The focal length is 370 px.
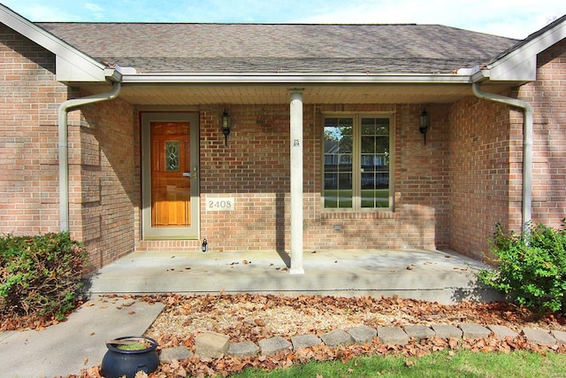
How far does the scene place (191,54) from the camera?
620 cm

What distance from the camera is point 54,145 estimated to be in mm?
4770

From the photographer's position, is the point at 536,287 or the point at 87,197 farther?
the point at 87,197

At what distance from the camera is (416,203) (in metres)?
6.52

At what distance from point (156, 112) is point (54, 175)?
2163 millimetres

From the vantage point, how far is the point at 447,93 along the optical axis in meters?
5.46

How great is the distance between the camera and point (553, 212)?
194 inches

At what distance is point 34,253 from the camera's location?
3873 mm

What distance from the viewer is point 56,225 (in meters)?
4.80

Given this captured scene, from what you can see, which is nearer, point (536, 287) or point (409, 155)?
point (536, 287)

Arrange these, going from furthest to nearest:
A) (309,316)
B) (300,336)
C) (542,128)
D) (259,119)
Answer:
(259,119) > (542,128) > (309,316) > (300,336)

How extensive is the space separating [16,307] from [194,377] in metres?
2.37

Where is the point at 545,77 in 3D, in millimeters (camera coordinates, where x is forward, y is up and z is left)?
(4910, 1486, -3497)

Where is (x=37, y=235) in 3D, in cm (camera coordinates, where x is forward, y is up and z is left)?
(460, -59, 307)

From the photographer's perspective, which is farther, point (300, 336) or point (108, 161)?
point (108, 161)

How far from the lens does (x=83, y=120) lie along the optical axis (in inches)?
191

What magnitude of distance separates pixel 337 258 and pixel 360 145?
82.3 inches

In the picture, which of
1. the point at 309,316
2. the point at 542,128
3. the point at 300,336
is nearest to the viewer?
the point at 300,336

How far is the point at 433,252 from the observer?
20.4 feet

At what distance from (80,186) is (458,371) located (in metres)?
4.69

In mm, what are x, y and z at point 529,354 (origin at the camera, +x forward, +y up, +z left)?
(3332, -1497, -2229)

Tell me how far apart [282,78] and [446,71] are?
220 cm

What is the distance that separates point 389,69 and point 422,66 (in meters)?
0.52
